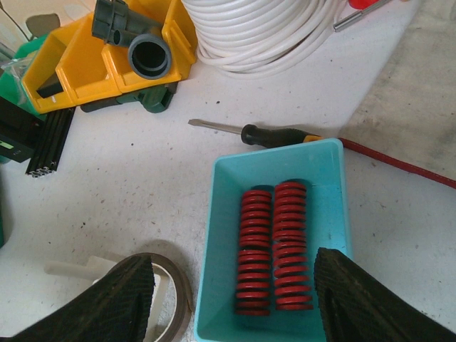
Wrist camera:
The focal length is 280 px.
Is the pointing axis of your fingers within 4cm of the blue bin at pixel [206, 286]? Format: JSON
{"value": false}
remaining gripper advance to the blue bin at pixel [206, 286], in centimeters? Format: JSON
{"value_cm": 7.4}
